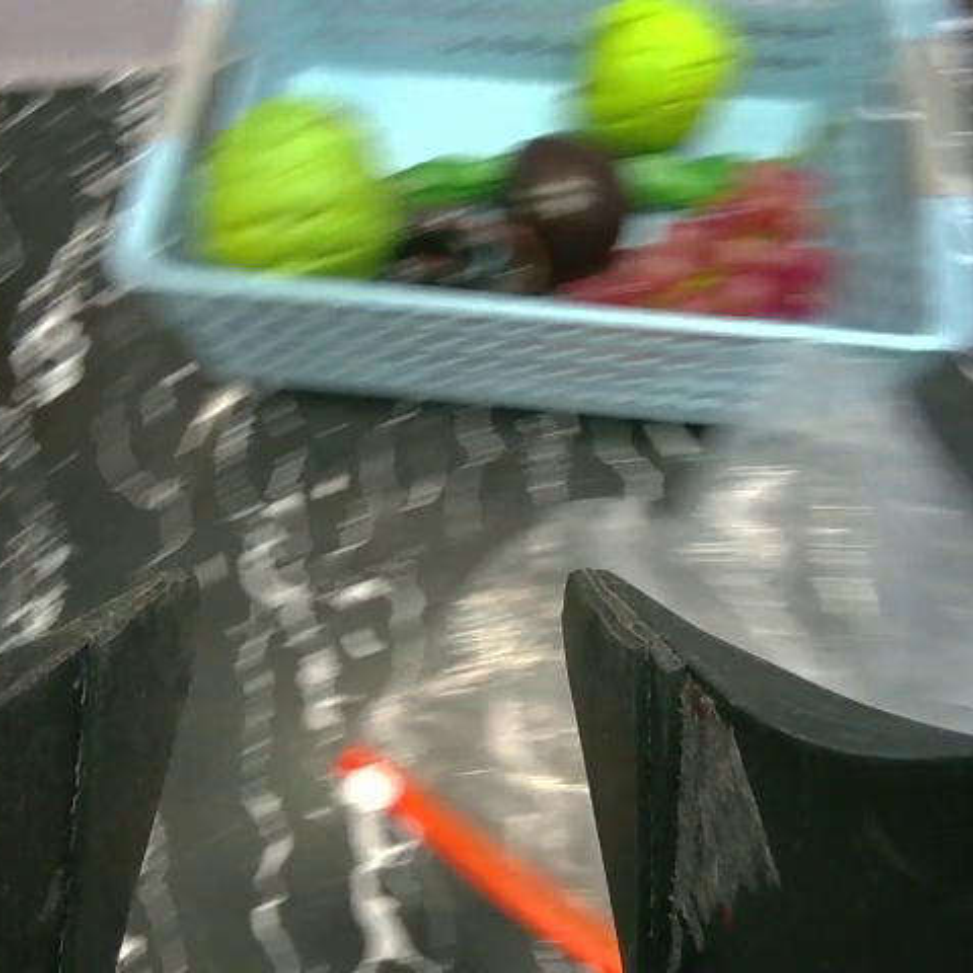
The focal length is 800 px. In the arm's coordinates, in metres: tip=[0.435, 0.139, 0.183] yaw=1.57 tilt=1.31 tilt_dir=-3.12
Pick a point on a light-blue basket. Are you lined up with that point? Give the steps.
Light-blue basket: pixel (544, 353)
Going straight down, the gripper lands at: (428, 718)
Offset right in the picture ≈ 0.047 m
Offset up in the picture ≈ 0.122 m
Picture right, in the arm's axes = (cos(yaw), sin(yaw)) = (cos(1.57), sin(1.57)) = (0.001, 1.000)
Picture up, in the arm's axes = (-sin(yaw), cos(yaw)) = (-1.000, 0.001)
Move = offset right * picture right + offset up * picture up = 0.047 * (0.001, 1.000) + 0.122 * (-1.000, 0.001) = (-0.122, 0.047) m
Target = tip + move = (0.435, 0.139) + (-0.122, 0.047) = (0.313, 0.186) m
Length of the move = sqrt((-0.122)^2 + 0.047^2) = 0.131 m
Lined up (within 0.02 m)? 0.131 >= 0.02, so no
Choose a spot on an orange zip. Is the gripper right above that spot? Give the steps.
Orange zip: pixel (465, 852)
Going straight down, the gripper lands at: (428, 718)
Offset right in the picture ≈ 0.013 m
Offset up in the picture ≈ -0.046 m
Picture right, in the arm's axes = (cos(yaw), sin(yaw)) = (cos(1.57), sin(1.57)) = (0.001, 1.000)
Picture up, in the arm's axes = (-sin(yaw), cos(yaw)) = (-1.000, 0.001)
Move = offset right * picture right + offset up * picture up = 0.013 * (0.001, 1.000) + (-0.046) * (-1.000, 0.001) = (0.046, 0.013) m
Target = tip + move = (0.435, 0.139) + (0.046, 0.013) = (0.481, 0.152) m
Length of the move = sqrt(0.046^2 + 0.013^2) = 0.048 m
Lined up (within 0.02 m)? 0.048 >= 0.02, so no
